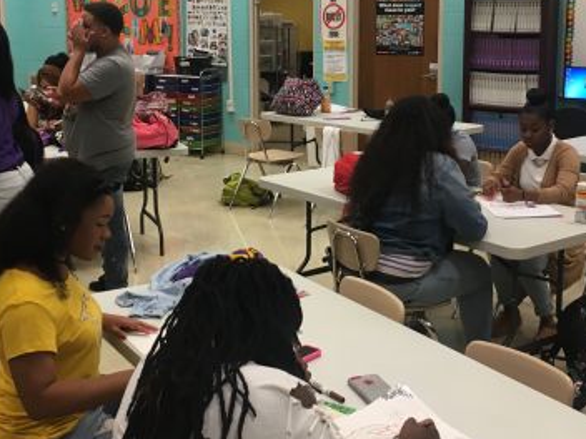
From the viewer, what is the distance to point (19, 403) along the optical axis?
6.95 ft

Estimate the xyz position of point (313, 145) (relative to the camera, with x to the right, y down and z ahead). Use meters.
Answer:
(0.19, -0.67, 8.28)

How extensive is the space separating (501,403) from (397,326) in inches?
21.4

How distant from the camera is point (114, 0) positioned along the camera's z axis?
10.4m

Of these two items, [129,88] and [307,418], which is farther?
[129,88]

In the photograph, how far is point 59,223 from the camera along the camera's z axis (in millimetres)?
2051

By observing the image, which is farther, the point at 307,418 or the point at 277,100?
the point at 277,100

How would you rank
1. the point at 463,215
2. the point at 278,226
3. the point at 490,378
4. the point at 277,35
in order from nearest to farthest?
the point at 490,378 → the point at 463,215 → the point at 278,226 → the point at 277,35

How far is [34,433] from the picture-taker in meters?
2.15

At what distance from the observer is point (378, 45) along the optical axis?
890cm

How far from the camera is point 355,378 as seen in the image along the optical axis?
88.4 inches

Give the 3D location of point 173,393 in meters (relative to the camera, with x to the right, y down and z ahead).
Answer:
(-0.19, 0.28, 1.46)

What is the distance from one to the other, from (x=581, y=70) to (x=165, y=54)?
4.65 meters

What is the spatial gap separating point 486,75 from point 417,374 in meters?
6.09

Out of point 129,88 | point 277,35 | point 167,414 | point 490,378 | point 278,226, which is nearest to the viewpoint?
point 167,414

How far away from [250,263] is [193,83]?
8023 mm

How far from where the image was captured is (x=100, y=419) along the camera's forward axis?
2240 millimetres

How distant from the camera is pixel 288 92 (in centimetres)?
737

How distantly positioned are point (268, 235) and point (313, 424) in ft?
16.0

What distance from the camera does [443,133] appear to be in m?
3.51

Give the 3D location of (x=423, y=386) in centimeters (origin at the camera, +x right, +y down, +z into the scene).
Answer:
(31, 40, 222)

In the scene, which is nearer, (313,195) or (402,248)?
(402,248)

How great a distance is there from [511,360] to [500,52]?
19.5 feet
